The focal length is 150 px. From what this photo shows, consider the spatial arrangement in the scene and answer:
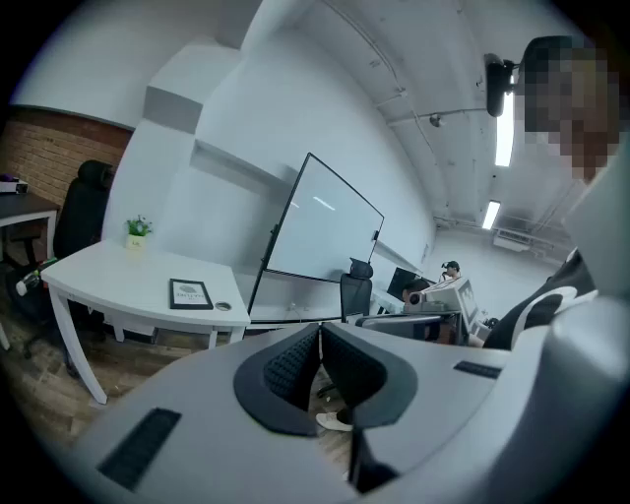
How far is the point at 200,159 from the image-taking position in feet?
2.598

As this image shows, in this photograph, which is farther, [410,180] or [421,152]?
[410,180]

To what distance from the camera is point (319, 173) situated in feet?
3.466

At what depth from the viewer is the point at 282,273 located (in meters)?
1.078

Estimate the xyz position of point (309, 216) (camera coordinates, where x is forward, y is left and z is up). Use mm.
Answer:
(1100, 57, 263)

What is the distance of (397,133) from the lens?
1.752 metres

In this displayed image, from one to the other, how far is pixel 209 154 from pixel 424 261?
5.144 m

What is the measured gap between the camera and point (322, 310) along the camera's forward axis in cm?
186.3

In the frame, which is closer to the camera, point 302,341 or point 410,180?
point 302,341

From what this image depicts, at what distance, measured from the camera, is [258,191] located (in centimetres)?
110.9

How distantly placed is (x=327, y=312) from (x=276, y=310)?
2.545 feet

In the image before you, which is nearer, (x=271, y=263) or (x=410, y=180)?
(x=271, y=263)

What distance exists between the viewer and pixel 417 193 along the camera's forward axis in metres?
2.641

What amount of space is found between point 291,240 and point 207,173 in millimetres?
799

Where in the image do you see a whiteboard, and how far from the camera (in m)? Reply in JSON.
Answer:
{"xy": [320, 222], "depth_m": 1.177}

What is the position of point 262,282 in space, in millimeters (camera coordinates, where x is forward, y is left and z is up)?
(1300, 503, -287)

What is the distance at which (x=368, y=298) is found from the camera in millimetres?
1374

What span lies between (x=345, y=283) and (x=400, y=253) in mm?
2016
